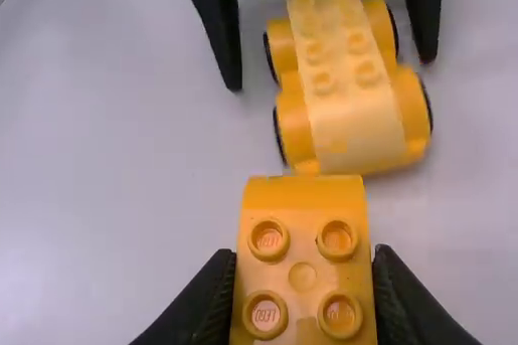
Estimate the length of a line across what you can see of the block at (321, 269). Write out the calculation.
True size ≈ 3.0 cm
Endpoints: (236, 269), (370, 269)
Apparent size = 370 - 236 = 134 px
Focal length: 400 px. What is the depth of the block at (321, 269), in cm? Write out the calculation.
Distance = focal length × true size / apparent size = 400 × 3.0 / 134 = 9.0 cm
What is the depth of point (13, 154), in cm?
21.1
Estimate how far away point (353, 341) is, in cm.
8.0
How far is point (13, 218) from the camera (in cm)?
18.6
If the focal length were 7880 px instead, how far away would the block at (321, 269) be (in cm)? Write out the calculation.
Distance = focal length × true size / apparent size = 7880 × 3.0 / 134 = 176.4 cm
